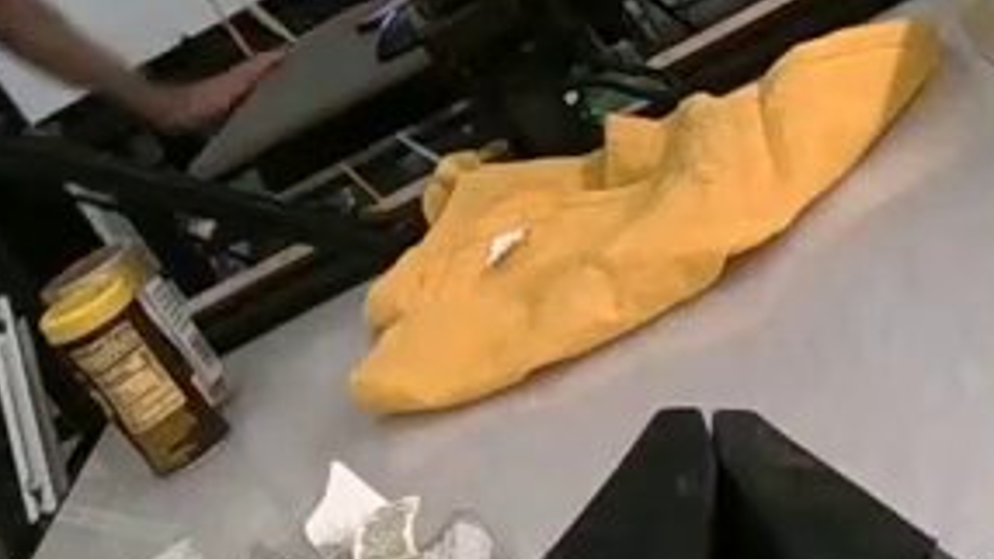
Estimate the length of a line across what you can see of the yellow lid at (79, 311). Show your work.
Real span ≈ 5.3 cm
Edge pixels: (42, 330), (132, 285)
Span in pixels = √((132 - 42)² + (330 - 285)²) = 101 px
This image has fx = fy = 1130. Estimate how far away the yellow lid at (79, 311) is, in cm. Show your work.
Depth = focal length × real span / span in pixels = 1130 × 5.3 / 101 = 59.3 cm
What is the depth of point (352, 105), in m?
1.046
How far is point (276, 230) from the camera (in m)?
0.764
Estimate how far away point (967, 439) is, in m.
0.357
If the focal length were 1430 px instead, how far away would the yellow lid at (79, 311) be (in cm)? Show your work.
Depth = focal length × real span / span in pixels = 1430 × 5.3 / 101 = 75.0 cm
